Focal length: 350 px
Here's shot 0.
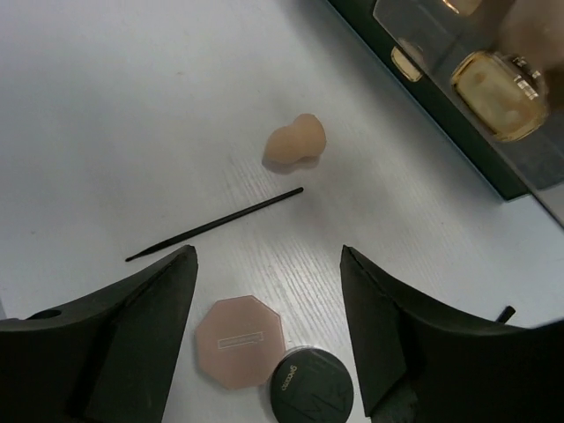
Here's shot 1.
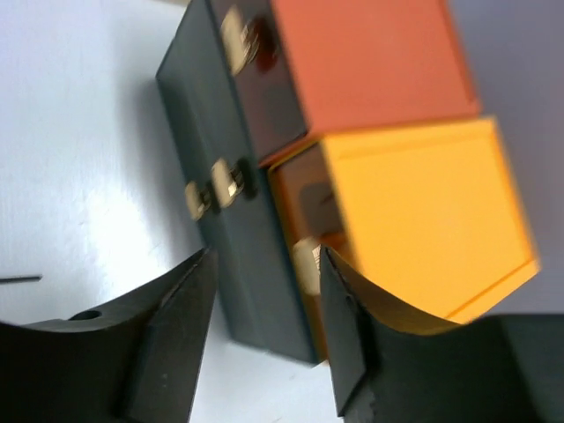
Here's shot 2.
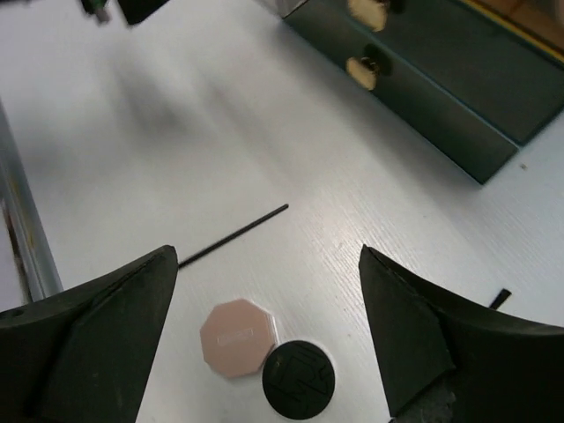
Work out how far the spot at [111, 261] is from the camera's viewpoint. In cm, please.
37.7

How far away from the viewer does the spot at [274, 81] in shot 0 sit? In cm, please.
34.6

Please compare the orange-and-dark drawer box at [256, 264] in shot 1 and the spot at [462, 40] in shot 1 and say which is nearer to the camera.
orange-and-dark drawer box at [256, 264] in shot 1

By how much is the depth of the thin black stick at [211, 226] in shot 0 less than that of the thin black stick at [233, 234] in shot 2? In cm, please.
6.8

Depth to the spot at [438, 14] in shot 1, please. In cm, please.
33.0

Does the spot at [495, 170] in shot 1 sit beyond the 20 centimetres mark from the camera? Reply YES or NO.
YES

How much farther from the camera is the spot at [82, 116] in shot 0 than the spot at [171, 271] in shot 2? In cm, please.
16.6

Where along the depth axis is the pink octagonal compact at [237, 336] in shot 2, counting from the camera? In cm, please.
30.4

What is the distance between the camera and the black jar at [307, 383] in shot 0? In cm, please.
24.9

